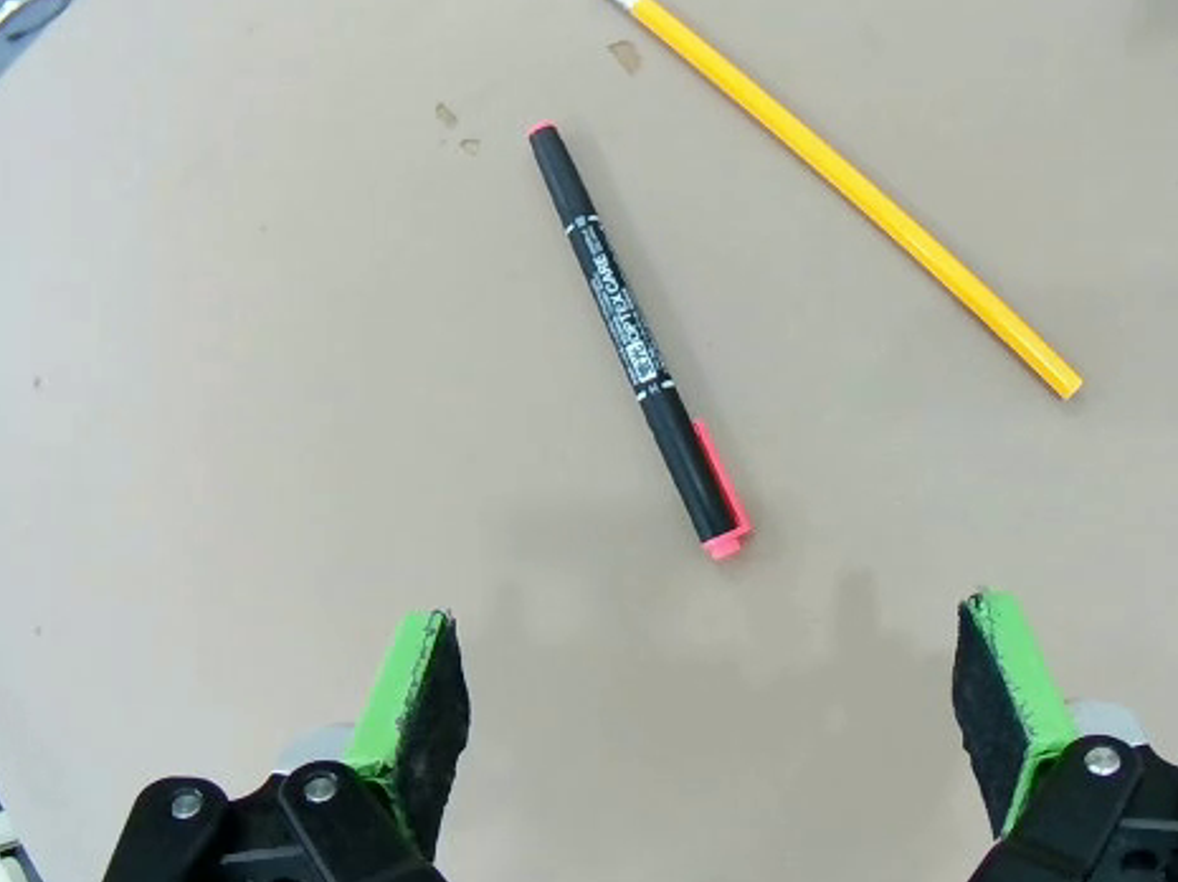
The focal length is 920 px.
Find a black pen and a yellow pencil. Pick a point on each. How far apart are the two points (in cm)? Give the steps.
Black pen: at (697, 475), depth ≈ 24.0 cm
Yellow pencil: at (733, 82), depth ≈ 25.5 cm
Offset across the image ≈ 11.1 cm
Depth offset = 25.5 - 24.0 = 1.5 cm
Straight-line distance = sqrt(offset across the image^2 + depth offset^2) = sqrt(11.1^2 + 1.5^2) = 11.2 cm
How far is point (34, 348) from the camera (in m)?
0.292
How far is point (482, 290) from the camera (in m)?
0.266
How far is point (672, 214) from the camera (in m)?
0.260
